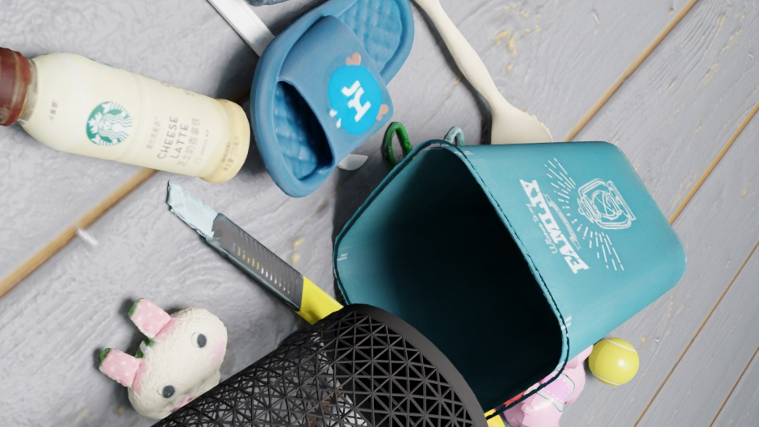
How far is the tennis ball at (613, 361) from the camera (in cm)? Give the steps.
Edges: (588, 361), (639, 361)
True size: about 7.0 cm
Size in the image = 639 - 588 = 51 px
Focal length: about 740 px
Depth = focal length * true size / size in the image = 740 * 7.0 / 51 = 101.6 cm
